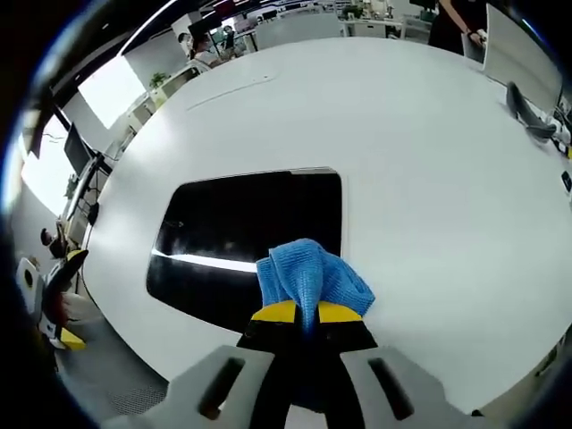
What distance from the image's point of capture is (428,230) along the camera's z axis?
0.438ft

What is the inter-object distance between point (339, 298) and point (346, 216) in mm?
74

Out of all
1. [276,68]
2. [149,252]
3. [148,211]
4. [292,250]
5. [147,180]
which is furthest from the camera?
[276,68]

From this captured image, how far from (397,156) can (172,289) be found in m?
0.282

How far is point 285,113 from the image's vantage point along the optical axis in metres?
0.260

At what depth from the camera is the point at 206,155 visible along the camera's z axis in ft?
0.851

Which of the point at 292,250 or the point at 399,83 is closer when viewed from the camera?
the point at 292,250

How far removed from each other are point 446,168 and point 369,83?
23.0 centimetres

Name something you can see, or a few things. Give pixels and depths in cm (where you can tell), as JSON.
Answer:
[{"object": "dark rectangular mirror", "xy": [241, 231]}, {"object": "blue cleaning cloth", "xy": [312, 277], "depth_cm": 10.0}]

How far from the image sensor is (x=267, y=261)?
12.1 centimetres

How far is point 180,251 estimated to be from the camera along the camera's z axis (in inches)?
7.09

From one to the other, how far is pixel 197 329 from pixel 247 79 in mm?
569

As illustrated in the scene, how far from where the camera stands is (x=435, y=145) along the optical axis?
17.1 cm

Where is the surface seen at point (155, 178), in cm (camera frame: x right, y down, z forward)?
(-27.5, -7.7, 28.7)

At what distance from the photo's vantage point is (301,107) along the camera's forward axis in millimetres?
259

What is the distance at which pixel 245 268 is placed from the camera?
0.502 feet

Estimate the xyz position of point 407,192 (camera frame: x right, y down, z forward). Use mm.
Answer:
(106, -24, 154)
